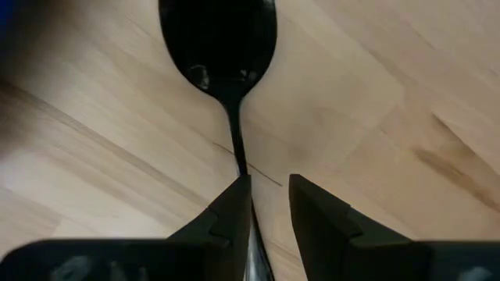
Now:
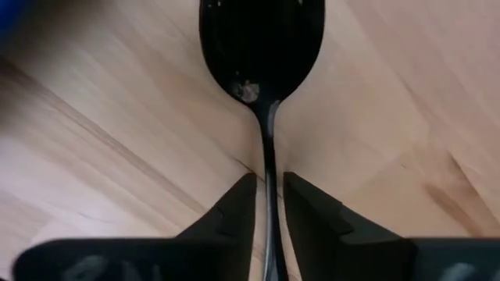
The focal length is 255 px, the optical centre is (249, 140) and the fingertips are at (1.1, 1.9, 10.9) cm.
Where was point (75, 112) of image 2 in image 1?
[70, 119]
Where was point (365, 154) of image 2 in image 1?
[343, 125]
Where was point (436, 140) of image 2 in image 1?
[415, 102]
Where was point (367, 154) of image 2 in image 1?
[346, 124]
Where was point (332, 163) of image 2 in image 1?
[311, 137]
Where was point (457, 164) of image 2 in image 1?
[444, 124]
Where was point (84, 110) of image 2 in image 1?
[77, 116]
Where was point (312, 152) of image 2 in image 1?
[289, 128]
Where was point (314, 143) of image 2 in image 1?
[289, 118]
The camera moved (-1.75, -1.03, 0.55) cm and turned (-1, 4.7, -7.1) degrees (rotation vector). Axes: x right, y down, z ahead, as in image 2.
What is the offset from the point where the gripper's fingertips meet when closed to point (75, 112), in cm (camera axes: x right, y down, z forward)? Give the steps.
In image 1: (70, 119)
Lens distortion: small
With the camera's turn undone = (70, 119) rotated by (1, -4.7, 7.1) degrees = (41, 88)
Disparity in x = 41 - 75 = -34 px
Pixels from centre = 41 - 249 = -208 px
Depth = (focal length * move right - pixels from centre * move ahead) / disparity = (255 * (-1.75) - (-208) * 0.55) / (-34) = (-446.25 - (-114.4)) / (-34) = -331.85 / (-34) = 9.8 cm
Right of the camera = (x - centre x) * depth / focal length = (75 - 249) * 9.8 / 255 = -6.7 cm
Down from the camera = (y - centre y) * depth / focal length = (112 - 140) * 9.8 / 255 = -1.1 cm
From the fingertips = (right, down, depth) - fingertips = (-6.7, -1.1, 9.8) - (1.1, 1.9, 10.9) = (-7.8, -3.0, -1.1) cm
Is that point where the fingertips would close? no
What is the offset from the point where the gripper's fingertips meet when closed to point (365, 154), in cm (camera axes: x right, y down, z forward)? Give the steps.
In image 1: (343, 125)
Lens distortion: small
With the camera's turn undone = (343, 125) rotated by (1, -4.7, 7.1) degrees = (321, 131)
Disparity in x = 321 - 365 = -44 px
Pixels from centre = 321 - 249 = 72 px
Depth = (focal length * move right - pixels from centre * move ahead) / disparity = (255 * (-1.75) - 72 * 0.55) / (-44) = (-446.25 - 39.6) / (-44) = -485.85 / (-44) = 11.0 cm
Right of the camera = (x - centre x) * depth / focal length = (365 - 249) * 11.0 / 255 = 5.0 cm
Down from the camera = (y - centre y) * depth / focal length = (154 - 140) * 11.0 / 255 = 0.6 cm
From the fingertips = (right, down, depth) - fingertips = (5.0, 0.6, 11.0) - (1.1, 1.9, 10.9) = (3.9, -1.3, 0.1) cm
Is that point where the fingertips would close? maybe
